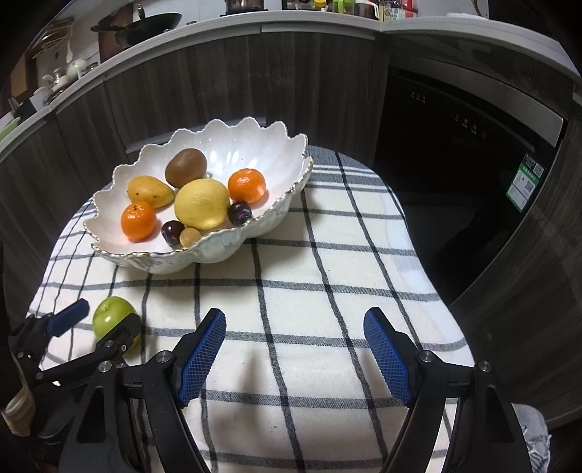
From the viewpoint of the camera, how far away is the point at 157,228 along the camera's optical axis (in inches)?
9.52

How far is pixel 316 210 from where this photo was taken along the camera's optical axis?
266 millimetres

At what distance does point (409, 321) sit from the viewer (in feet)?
0.564

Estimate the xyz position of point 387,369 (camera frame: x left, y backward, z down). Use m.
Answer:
(-0.040, -0.081, 0.051)

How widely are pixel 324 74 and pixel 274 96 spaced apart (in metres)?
0.182

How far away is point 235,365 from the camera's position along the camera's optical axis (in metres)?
0.153

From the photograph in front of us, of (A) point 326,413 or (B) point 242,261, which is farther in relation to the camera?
(B) point 242,261

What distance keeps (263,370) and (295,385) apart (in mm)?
26

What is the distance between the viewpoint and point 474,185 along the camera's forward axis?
1.012ft

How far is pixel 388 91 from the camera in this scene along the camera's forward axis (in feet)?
1.776

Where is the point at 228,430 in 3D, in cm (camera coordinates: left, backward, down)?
(4.7, -11.8, 12.9)

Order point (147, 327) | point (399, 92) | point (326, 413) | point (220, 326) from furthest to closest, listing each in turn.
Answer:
point (399, 92), point (147, 327), point (326, 413), point (220, 326)

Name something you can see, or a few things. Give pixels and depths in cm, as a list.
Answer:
- checked cloth [309,291]: 19.6 cm
- white scalloped bowl [218,251]: 16.5 cm
- black appliance [466,175]: 32.8 cm

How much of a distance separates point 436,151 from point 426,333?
44.6 cm

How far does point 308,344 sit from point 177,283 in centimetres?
13.9

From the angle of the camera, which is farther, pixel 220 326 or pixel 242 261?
pixel 242 261

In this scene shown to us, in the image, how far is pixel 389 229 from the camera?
0.245 metres

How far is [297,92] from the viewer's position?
60.0cm
